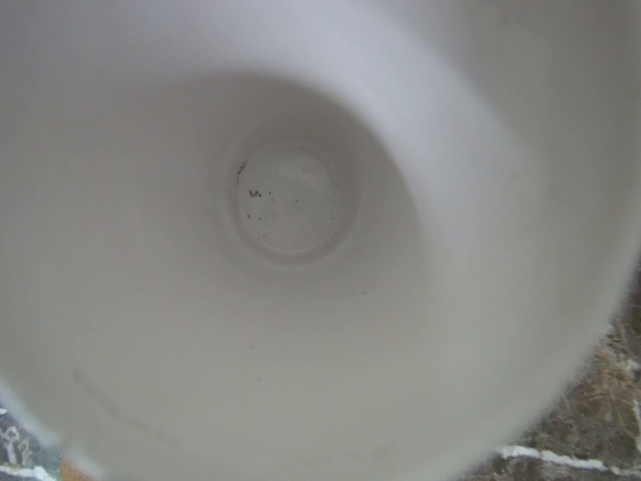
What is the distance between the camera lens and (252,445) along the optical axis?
0.206ft

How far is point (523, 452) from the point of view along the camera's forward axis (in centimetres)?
16.6

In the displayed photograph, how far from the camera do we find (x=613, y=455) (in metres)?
0.172

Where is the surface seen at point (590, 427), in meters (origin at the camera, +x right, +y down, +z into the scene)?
(0.153, 0.100, 0.169)

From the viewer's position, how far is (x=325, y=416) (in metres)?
0.074

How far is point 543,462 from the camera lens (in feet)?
0.550

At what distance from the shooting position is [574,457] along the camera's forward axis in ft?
0.556

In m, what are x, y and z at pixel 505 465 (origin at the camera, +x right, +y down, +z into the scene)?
(0.105, 0.121, 0.165)

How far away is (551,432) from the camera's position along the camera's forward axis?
166 millimetres

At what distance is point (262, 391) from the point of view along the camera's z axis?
2.41 inches

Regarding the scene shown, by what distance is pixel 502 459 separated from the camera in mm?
165

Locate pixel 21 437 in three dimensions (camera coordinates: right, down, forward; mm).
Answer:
(-165, 101, 134)
